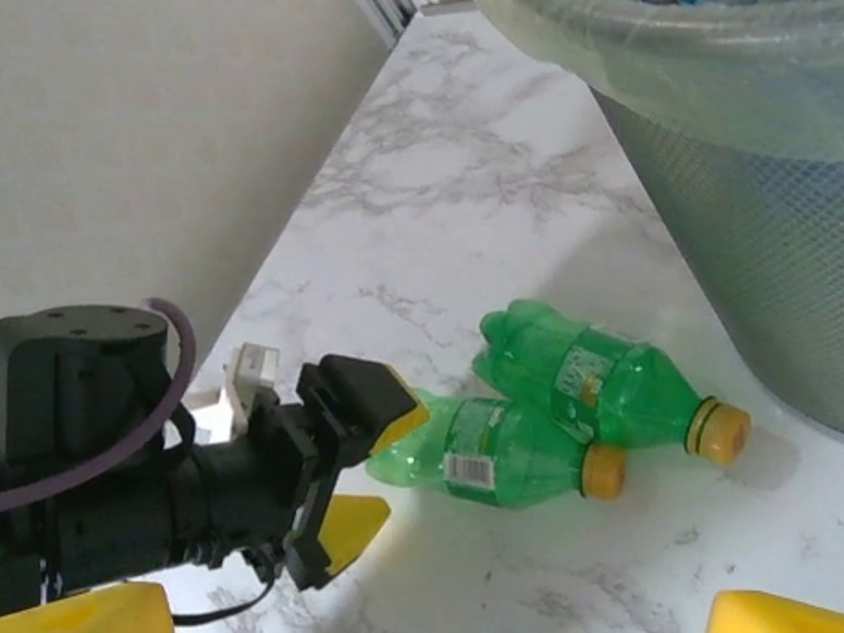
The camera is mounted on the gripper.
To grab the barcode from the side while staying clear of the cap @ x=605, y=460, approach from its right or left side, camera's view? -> left
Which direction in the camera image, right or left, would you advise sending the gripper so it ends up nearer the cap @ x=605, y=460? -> right
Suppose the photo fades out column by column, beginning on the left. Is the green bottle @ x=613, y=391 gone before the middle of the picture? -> no
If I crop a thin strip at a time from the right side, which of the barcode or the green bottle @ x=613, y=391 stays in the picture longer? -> the barcode
